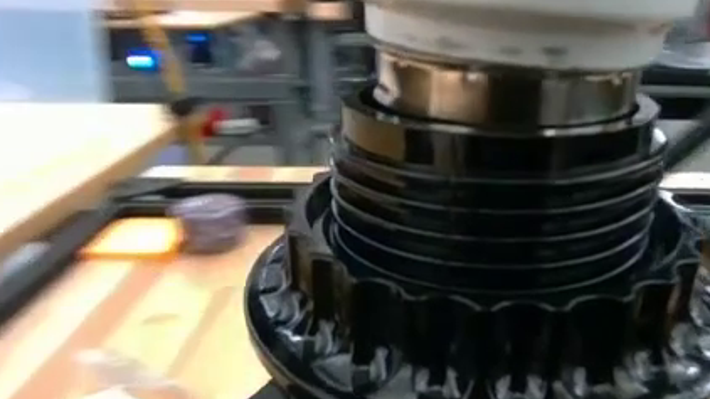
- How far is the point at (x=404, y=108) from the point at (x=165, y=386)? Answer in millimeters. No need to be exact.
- Approx. 258 millimetres.
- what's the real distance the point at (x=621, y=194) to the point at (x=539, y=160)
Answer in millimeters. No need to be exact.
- Approx. 12 millimetres.
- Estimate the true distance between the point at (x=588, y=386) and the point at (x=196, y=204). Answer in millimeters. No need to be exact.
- Approx. 388 millimetres.
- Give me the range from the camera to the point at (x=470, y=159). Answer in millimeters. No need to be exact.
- Approx. 61 millimetres.
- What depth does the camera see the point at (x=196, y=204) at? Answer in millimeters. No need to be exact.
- Approx. 418 millimetres.
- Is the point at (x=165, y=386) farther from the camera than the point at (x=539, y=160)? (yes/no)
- Yes.
